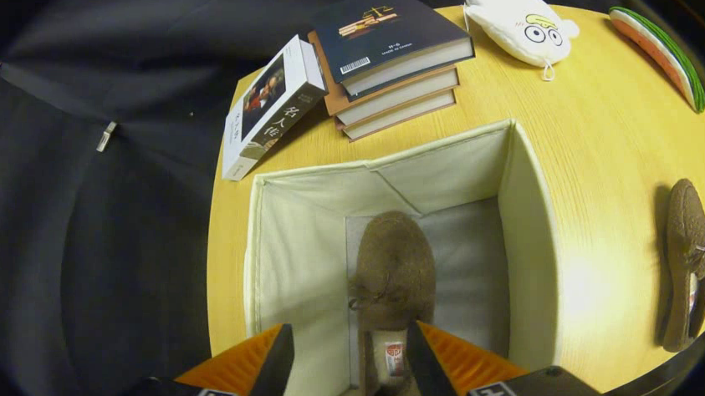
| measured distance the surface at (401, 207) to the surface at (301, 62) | 0.271 m. |
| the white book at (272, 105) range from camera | 0.377 m. |
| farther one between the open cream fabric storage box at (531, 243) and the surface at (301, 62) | The surface at (301, 62). |
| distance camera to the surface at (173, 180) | 0.840 m. |
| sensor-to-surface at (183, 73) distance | 0.613 m. |
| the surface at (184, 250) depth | 0.795 m. |
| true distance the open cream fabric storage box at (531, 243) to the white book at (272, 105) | 0.380 m. |
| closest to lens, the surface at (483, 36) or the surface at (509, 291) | The surface at (509, 291). |
